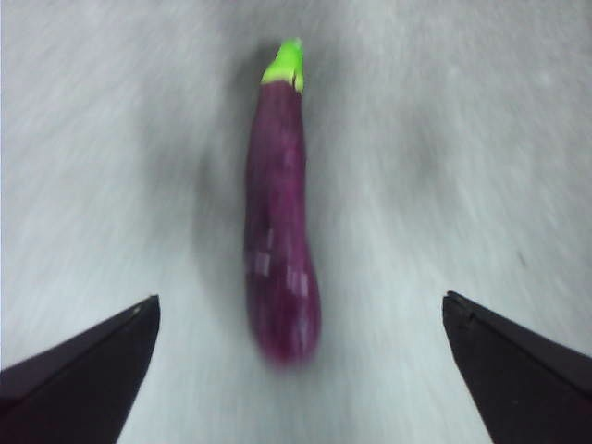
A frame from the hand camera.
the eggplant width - 3.1 cm.
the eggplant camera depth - 20.6 cm.
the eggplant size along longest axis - 16.0 cm.
